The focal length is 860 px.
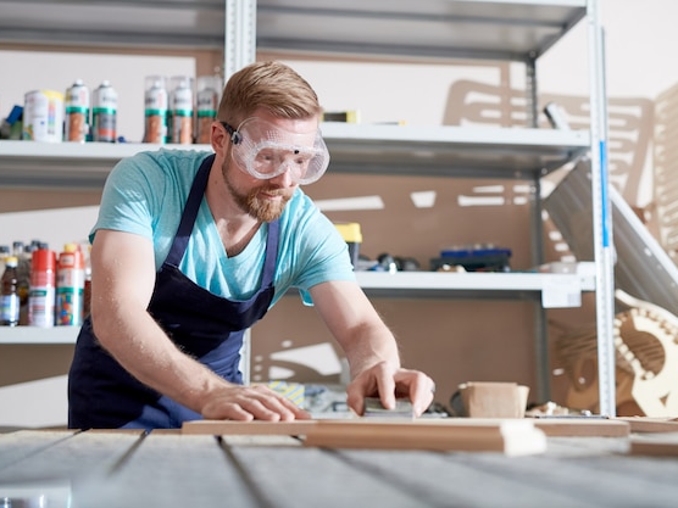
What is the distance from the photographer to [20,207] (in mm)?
2817

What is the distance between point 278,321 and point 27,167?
0.92 meters

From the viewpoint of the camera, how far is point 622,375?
251cm

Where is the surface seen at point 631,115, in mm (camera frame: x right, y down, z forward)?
(1063, -506, 3120)

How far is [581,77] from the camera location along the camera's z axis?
10.2 feet

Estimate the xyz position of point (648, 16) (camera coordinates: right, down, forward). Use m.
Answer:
(1.15, -0.89, 3.19)

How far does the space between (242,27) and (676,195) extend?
1.56m

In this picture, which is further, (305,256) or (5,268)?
(5,268)

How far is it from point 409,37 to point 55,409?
5.61 feet

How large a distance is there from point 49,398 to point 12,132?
852 mm

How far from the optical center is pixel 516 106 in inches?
120

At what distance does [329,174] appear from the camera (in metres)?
2.91

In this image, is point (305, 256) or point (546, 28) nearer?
point (305, 256)

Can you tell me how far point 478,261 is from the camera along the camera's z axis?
8.60ft

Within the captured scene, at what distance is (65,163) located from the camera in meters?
2.59

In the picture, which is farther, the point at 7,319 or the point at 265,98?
the point at 7,319

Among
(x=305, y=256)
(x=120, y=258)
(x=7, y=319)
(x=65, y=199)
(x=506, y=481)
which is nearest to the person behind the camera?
(x=506, y=481)

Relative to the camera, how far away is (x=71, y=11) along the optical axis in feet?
8.93

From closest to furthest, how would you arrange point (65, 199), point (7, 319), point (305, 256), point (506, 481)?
1. point (506, 481)
2. point (305, 256)
3. point (7, 319)
4. point (65, 199)

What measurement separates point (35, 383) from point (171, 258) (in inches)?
53.7

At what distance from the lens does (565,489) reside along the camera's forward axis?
17.6 inches

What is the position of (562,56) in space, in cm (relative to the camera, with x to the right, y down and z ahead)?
(81, -72, 311)

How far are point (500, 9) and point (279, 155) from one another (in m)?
1.35
